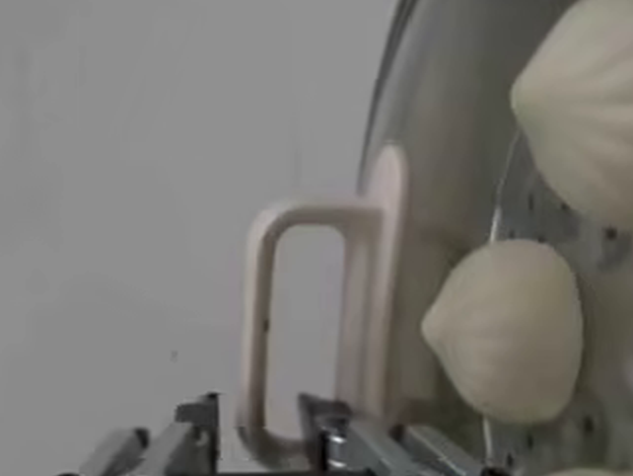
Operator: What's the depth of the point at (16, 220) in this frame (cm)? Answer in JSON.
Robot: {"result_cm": 49.2}
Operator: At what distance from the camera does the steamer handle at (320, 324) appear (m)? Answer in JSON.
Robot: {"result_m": 0.528}
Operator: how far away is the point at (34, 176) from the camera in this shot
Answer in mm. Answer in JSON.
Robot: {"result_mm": 492}
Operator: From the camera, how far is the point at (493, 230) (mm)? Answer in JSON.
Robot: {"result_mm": 316}
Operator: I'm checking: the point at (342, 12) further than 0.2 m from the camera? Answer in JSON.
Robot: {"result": true}
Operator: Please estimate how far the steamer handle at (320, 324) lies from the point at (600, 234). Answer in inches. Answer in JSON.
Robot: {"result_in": 11.8}
